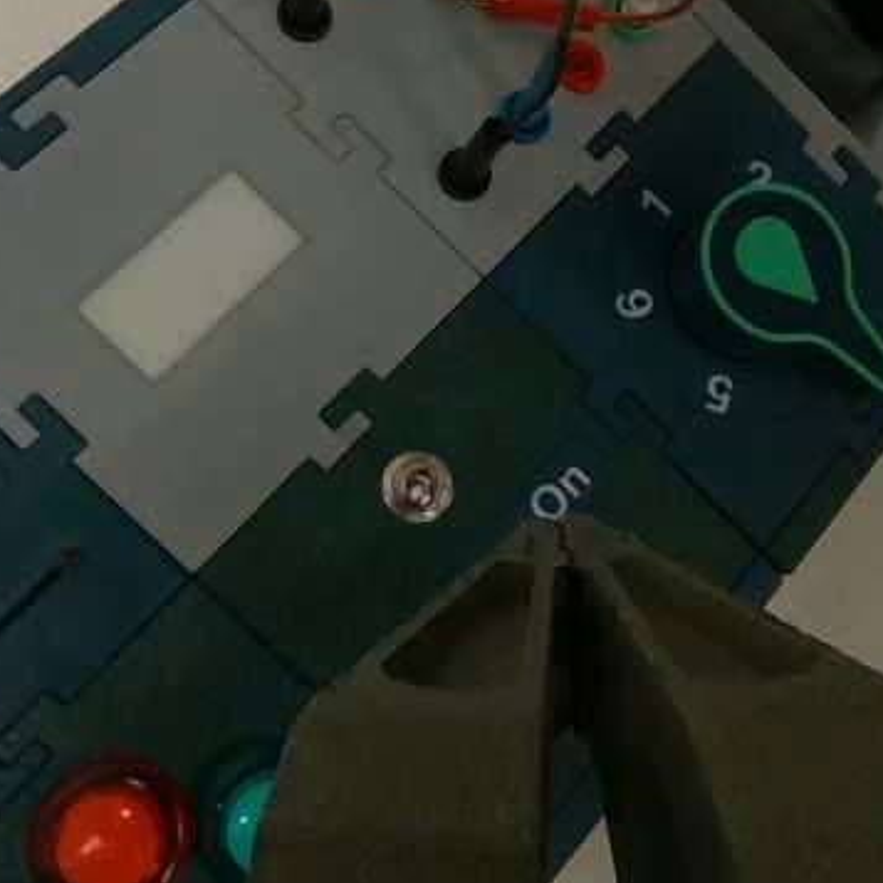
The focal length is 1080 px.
Operator: open gripper how much for the white rectangle?
Robot: I'd put it at 25 mm.
Operator: Please, the length of the white rectangle?
Robot: Probably 49 mm.
Operator: Distance of the white rectangle from the lens?
Robot: It's 251 mm away.
